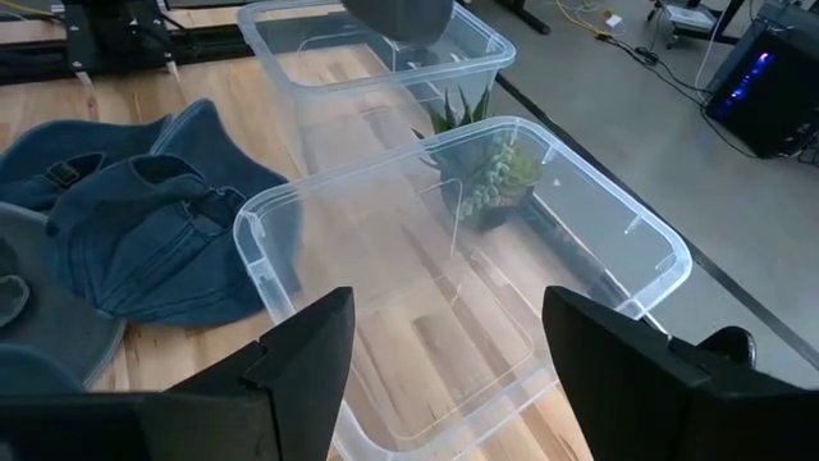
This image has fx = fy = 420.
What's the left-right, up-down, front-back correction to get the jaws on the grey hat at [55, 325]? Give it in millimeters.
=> left: 295mm, then down: 127mm, then forward: 178mm
